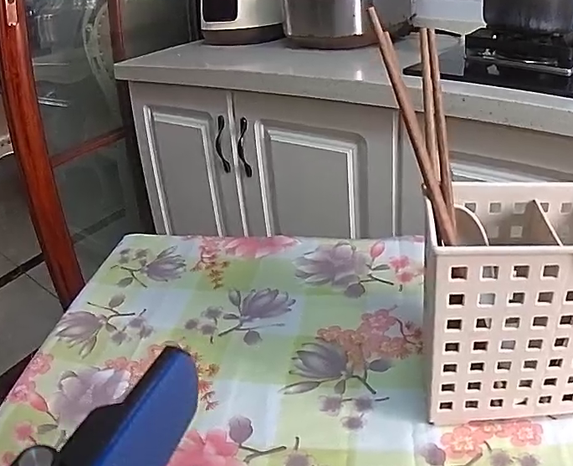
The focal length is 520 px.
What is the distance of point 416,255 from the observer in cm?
51.7

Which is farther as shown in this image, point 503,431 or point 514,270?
point 503,431

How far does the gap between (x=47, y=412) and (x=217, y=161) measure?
0.846m

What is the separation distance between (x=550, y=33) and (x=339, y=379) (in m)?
0.770

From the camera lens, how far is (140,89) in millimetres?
1232

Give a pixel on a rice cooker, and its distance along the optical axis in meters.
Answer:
[346,0], 1.021 meters

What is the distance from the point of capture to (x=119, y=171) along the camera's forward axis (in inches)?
60.85

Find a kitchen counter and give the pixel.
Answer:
(279,67)

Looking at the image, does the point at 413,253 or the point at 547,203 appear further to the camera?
the point at 413,253

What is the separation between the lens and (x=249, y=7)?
3.912ft

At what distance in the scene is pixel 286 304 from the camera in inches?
18.58

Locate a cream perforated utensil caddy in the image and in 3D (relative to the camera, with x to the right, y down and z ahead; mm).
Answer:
(522, 335), at (135, 61, 275)

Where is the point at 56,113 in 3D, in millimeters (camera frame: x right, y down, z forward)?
(-650, -311, 1303)

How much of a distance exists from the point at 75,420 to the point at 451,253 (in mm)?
310

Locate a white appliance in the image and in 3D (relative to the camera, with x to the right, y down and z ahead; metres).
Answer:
(242, 0), at (-0.131, -0.564, 1.186)

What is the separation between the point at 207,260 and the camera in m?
0.551

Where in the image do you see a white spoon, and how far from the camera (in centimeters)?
(472, 222), 31.5 centimeters

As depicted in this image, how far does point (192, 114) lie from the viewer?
114.7cm

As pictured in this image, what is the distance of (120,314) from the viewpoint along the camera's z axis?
0.479m

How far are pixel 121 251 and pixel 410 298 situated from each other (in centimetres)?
33.3

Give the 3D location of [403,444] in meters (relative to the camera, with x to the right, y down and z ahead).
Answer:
(0.072, 0.143, 0.320)

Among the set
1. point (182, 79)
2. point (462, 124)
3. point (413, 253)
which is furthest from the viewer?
point (182, 79)
